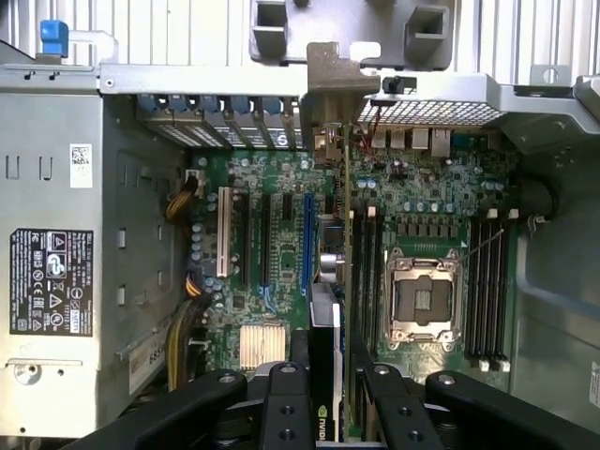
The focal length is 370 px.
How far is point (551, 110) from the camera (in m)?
0.23
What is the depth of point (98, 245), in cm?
22.1
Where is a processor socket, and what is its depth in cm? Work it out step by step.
Position in the image: (424, 290)
Edge pixels: (421, 341), (424, 258)
Size in the image = √((424 − 421)² + (341 − 258)²) = 83 px
Real size ≈ 8.3 cm
Depth = focal length × real size ÷ size in the image = 370 × 8.3 ÷ 83 = 37.0 cm
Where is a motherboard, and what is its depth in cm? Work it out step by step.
Position in the image: (434, 216)
Edge pixels: (190, 246), (515, 261)
Size in the image = √((515 − 190)² + (261 − 246)²) = 325 px
Real size ≈ 31.8 cm
Depth = focal length × real size ÷ size in the image = 370 × 31.8 ÷ 325 = 36.2 cm
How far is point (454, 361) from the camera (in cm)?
36.6
